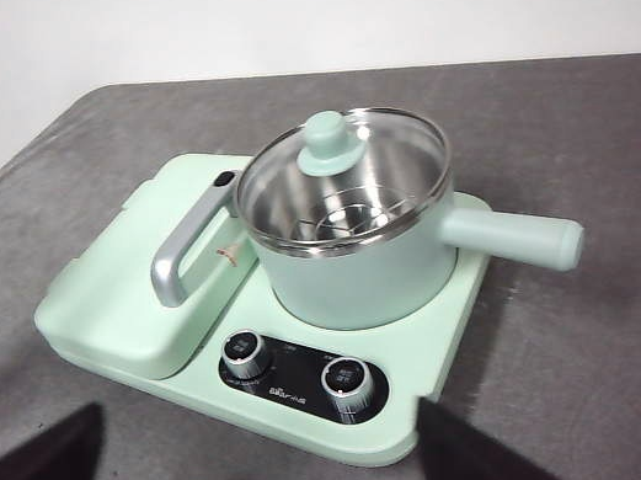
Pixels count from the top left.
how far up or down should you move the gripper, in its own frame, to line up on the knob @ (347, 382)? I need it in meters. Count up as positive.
-0.120
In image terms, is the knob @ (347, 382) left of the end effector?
no
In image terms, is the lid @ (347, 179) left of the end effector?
no
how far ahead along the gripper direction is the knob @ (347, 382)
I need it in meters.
0.213
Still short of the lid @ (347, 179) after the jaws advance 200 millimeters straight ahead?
yes
